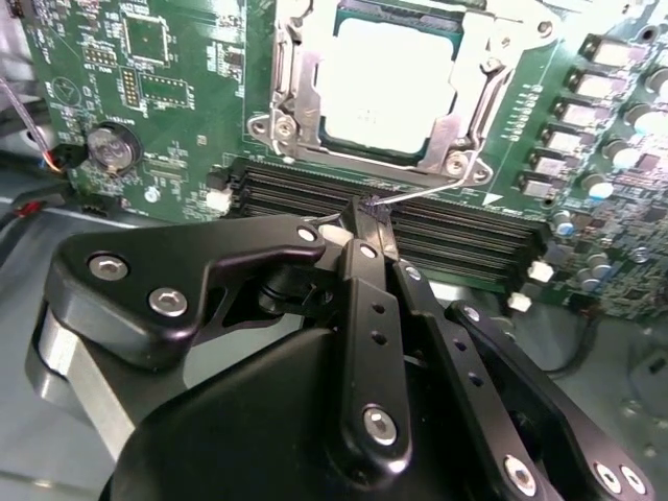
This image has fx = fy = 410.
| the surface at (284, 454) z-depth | 6.0 centimetres |
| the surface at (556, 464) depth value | 8.3 centimetres |
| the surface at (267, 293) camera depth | 11.0 centimetres |
